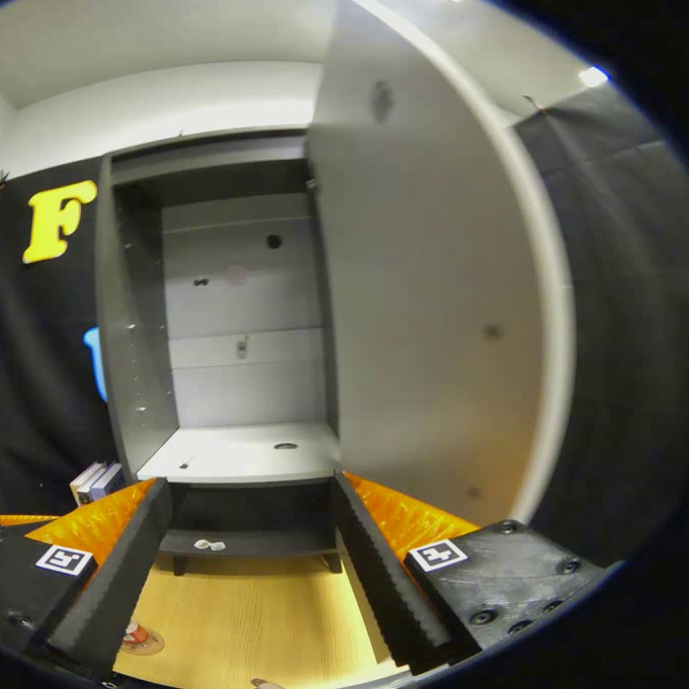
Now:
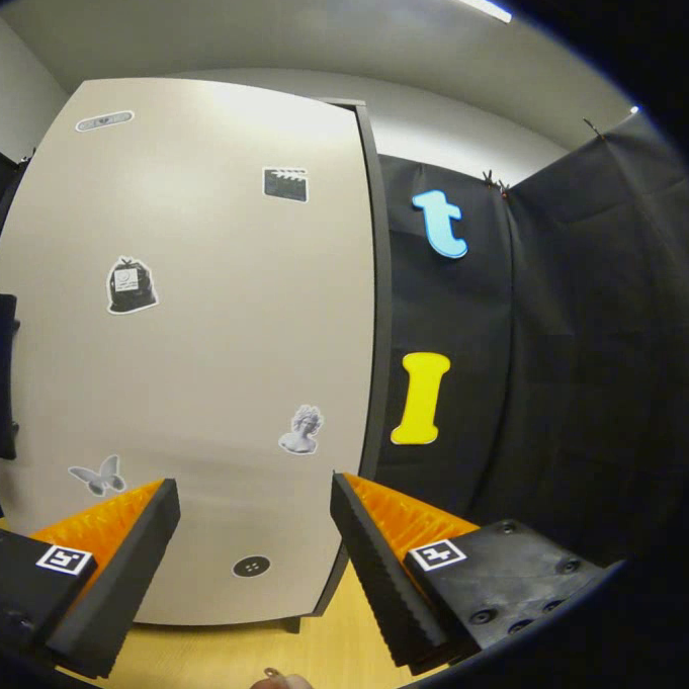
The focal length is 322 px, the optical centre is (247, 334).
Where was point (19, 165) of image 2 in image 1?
out of view
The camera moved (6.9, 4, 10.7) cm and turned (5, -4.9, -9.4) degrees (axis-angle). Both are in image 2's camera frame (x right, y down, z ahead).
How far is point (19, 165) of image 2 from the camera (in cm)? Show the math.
Match in image 1: out of view, so can't triangulate
Depth ≈ 88.5 cm
